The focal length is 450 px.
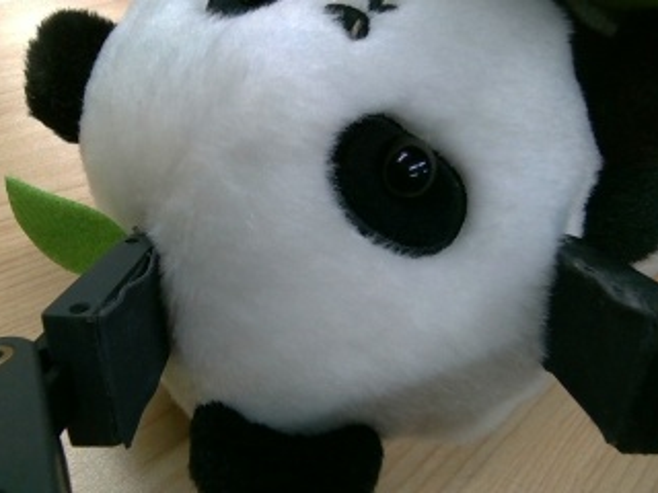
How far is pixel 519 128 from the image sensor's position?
0.08 metres

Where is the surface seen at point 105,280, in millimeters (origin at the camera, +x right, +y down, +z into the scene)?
(-36, 5, 70)

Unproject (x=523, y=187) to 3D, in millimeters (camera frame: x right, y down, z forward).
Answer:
(35, -11, 82)

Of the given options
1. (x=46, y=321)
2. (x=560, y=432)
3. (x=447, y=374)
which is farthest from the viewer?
(x=560, y=432)

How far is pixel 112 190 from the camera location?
90mm

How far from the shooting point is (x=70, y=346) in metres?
0.06

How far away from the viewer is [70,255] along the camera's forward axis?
0.11 metres

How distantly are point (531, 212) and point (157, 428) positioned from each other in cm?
11.1

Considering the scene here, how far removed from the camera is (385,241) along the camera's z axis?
7.9 cm

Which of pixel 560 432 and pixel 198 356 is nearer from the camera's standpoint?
pixel 198 356

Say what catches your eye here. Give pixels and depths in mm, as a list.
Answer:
- green felt leaf (60,224): 102 mm

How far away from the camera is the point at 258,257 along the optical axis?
7.9cm

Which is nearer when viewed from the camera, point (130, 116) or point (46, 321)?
point (46, 321)

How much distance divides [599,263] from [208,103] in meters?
0.07

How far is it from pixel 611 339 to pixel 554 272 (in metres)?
0.01

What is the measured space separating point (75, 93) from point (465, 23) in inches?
3.31

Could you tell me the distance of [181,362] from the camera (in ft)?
0.28

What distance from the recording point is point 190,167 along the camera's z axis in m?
0.08
